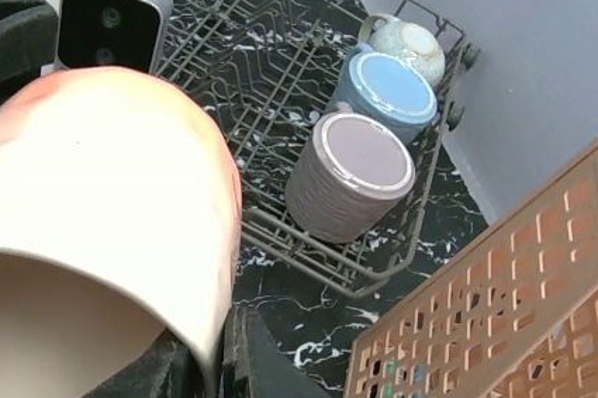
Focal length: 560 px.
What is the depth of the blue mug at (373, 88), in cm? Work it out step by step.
Physical span ≈ 10.4 cm
Edges: (340, 76), (436, 113)
Span in the image = √((436 − 340)² + (113 − 76)²) = 103 px
Depth = focal length × physical span / span in the image = 560 × 10.4 / 103 = 56.5 cm
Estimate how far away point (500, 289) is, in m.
0.32
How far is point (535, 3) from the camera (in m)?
0.60
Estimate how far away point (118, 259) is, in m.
0.11
